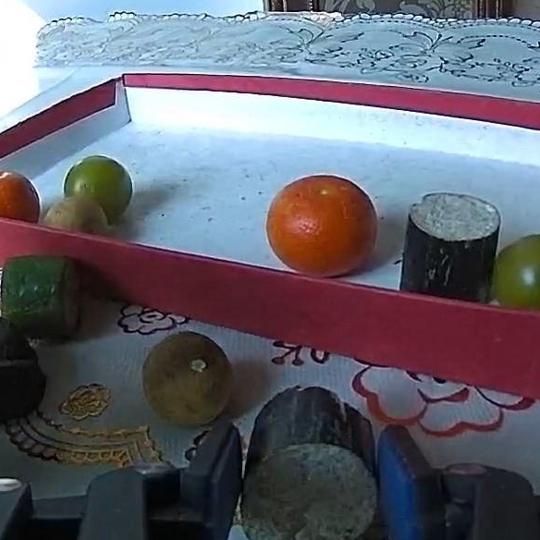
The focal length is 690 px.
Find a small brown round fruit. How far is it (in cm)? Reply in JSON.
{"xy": [187, 371], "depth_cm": 20.4}
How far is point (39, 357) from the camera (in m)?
0.24
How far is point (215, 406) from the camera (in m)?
0.21
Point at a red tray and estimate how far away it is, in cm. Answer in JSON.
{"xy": [207, 145], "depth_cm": 40.8}
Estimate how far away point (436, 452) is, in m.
0.20
